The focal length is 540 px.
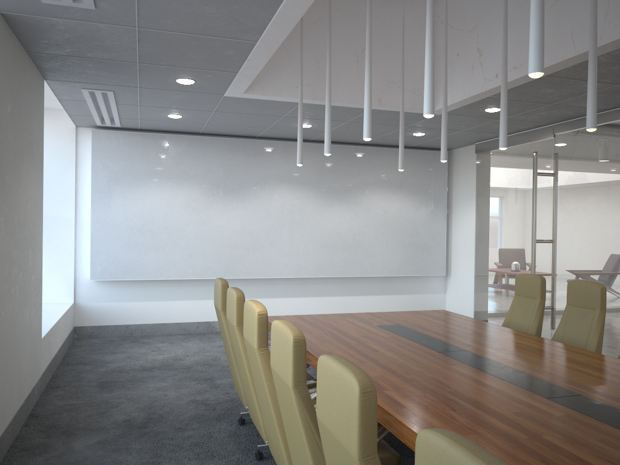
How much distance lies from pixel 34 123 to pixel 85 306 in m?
4.26

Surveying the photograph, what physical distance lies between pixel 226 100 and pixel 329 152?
2.15m

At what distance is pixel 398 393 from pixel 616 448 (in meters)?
1.17

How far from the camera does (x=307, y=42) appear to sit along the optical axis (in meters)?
6.69

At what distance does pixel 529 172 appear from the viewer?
28.2 feet

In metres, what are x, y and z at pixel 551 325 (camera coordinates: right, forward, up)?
(3.64, 8.09, -1.40)

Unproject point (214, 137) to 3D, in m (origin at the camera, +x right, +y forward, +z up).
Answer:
(-1.66, 9.32, 1.66)

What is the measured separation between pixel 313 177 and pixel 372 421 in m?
8.28

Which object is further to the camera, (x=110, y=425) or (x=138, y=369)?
(x=138, y=369)

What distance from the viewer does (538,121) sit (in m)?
7.89

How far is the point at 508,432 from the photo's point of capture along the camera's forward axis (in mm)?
2653

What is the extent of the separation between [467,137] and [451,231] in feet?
7.22

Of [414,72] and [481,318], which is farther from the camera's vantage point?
[481,318]

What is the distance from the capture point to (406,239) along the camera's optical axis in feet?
34.3

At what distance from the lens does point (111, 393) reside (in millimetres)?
6033

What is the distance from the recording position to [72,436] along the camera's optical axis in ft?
15.7

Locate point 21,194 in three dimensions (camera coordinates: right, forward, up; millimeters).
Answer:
(-2642, 4918, 352)

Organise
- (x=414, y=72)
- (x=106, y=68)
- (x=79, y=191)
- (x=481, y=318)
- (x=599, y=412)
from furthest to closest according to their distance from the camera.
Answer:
(x=481, y=318), (x=79, y=191), (x=414, y=72), (x=106, y=68), (x=599, y=412)

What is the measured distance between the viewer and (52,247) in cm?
873

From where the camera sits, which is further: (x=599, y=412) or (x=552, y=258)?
(x=552, y=258)

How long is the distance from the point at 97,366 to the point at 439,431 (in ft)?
22.3

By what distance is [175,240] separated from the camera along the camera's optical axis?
9.15 meters

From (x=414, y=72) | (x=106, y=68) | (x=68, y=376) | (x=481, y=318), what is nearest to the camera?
(x=106, y=68)
